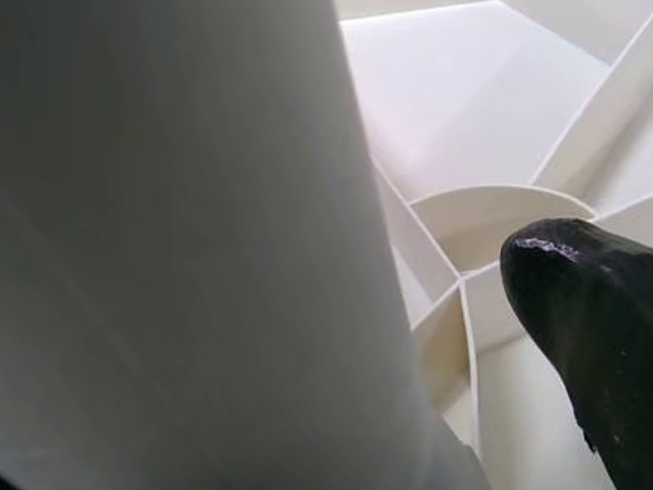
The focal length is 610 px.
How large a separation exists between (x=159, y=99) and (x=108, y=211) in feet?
0.034

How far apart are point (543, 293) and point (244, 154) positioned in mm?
49

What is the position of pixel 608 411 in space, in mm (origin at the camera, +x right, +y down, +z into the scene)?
(33, 20, 74)

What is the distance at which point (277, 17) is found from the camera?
5.9 centimetres

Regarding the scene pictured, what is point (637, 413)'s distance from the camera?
6.8cm

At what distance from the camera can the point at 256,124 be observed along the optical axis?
5.7cm

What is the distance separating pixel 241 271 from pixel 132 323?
0.011 meters

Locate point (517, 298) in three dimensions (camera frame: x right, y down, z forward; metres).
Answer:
(0.029, 0.008, 0.094)

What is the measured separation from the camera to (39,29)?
43 mm

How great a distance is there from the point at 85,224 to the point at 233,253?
1.4cm

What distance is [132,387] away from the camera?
5.9 centimetres

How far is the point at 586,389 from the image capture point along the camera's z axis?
80mm

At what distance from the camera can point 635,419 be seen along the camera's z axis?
6.8 cm

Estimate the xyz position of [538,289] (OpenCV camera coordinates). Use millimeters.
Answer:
(29, 6, 85)

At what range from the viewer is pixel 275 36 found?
5.9 cm

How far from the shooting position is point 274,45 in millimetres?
59
